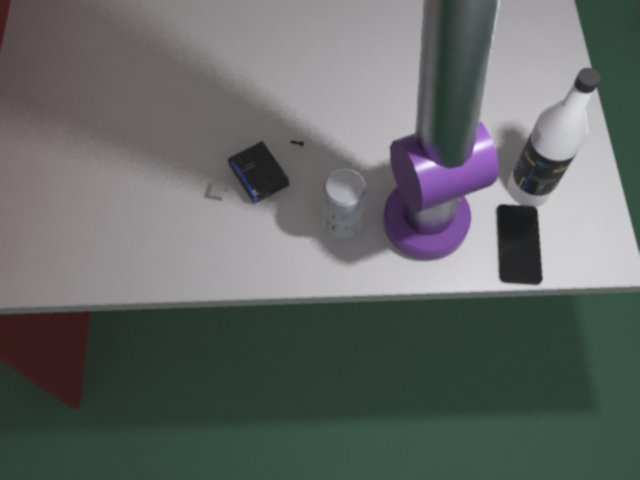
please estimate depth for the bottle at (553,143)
around 1.03m

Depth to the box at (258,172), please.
around 1.20m

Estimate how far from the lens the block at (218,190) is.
around 1.20m

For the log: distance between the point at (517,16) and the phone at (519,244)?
around 0.51m

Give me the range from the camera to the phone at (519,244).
around 1.16m

